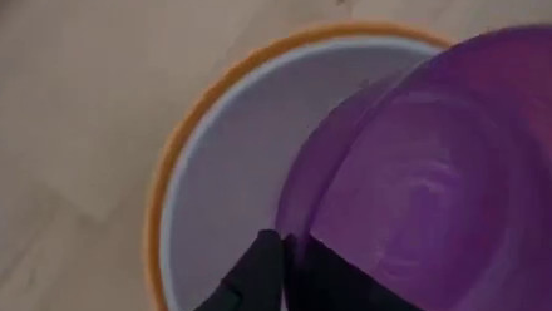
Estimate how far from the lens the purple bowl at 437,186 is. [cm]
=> Roughly 13.5 cm from the viewpoint.
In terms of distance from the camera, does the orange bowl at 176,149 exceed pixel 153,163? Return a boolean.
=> false
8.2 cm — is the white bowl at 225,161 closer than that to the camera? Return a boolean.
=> false
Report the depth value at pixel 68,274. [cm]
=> The camera is 20.8 cm from pixel 68,274.
